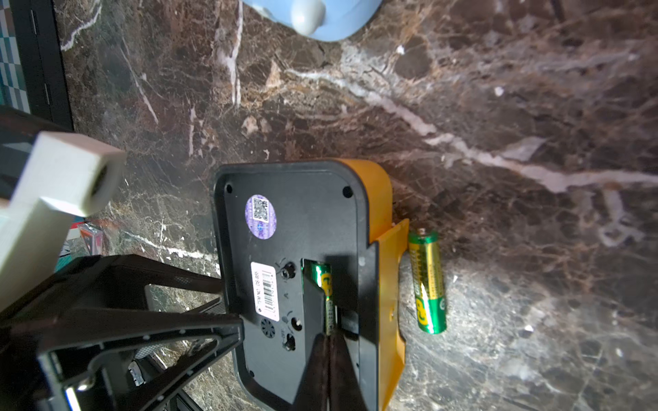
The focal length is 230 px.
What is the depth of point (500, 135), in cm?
9.8
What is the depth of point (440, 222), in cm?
11.6
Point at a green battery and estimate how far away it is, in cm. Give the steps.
Location: (423, 243)
Opposite edges: (422, 228), (434, 333)
Size in the image = √((434 - 422)² + (333 - 228)²) = 106 px
Real size ≈ 5.0 cm
Distance from the camera = focal length · real size / size in the image = 230 · 5.0 / 106 = 10.8 cm
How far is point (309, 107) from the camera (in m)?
0.139
